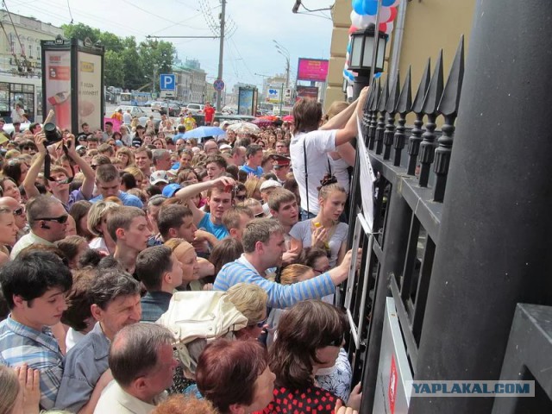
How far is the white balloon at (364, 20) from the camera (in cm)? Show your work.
Endpoints: (350, 20), (375, 20)
True size ≈ 34.1 cm
Apparent size = 375 - 350 = 25 px
Focal length ≈ 480 px
Distance from the camera = focal length * true size / apparent size = 480 * 34.1 / 25 = 654.7 cm
